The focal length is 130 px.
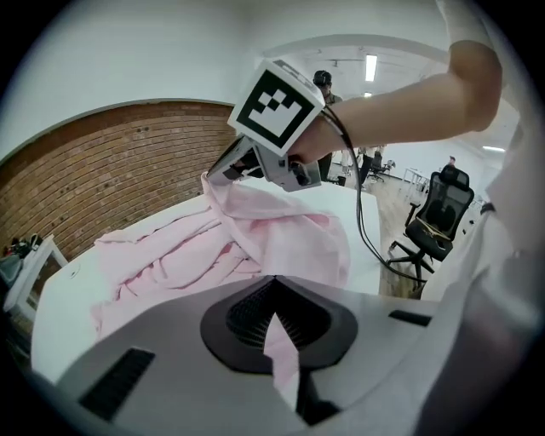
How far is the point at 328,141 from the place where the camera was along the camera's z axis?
139 millimetres

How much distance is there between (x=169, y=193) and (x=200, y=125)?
0.783 metres

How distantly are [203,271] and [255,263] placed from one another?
8.2 centimetres

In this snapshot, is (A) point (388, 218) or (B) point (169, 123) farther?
(A) point (388, 218)

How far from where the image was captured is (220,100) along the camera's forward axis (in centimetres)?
104.7

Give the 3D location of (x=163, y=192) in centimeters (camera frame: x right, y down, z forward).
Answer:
(-106.9, -21.8, 101.6)

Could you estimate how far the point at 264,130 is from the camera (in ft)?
0.370

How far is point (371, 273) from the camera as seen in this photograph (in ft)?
0.592

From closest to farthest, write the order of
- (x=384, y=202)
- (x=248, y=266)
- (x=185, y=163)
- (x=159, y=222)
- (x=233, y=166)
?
(x=233, y=166)
(x=248, y=266)
(x=159, y=222)
(x=185, y=163)
(x=384, y=202)

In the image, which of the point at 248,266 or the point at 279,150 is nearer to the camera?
the point at 279,150

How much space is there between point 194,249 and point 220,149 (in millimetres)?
1541

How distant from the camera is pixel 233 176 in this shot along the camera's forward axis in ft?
0.597

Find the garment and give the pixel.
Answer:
(255,229)

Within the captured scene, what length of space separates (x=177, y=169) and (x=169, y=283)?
1342 mm

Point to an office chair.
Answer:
(438,213)

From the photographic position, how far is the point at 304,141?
0.140 metres

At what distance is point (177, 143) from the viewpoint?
3.224 feet

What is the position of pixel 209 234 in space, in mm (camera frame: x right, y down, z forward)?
(-140, 45, 266)

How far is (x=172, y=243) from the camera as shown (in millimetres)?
228
